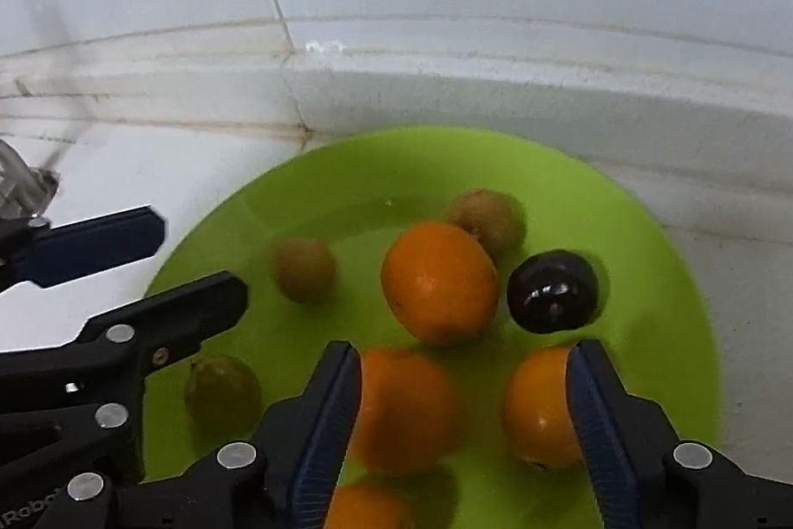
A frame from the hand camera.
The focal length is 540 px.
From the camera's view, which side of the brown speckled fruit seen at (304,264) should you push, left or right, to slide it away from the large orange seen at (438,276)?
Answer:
right
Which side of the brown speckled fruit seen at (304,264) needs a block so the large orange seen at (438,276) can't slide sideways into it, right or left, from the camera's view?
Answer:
right
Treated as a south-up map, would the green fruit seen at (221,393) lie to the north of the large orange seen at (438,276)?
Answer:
yes
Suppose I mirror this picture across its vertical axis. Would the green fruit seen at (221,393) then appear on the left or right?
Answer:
right
